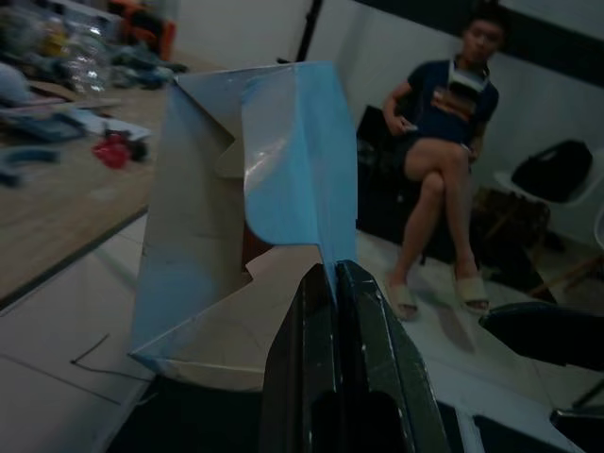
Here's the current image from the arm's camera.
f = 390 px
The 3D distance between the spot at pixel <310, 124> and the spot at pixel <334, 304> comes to 5.7 centimeters.
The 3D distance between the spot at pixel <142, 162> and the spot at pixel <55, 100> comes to 17.6 centimeters.
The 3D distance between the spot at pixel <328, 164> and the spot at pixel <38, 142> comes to 50.6 centimeters.
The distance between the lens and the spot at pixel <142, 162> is 53.4 centimeters.
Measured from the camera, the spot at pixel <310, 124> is 11.6 centimeters away.
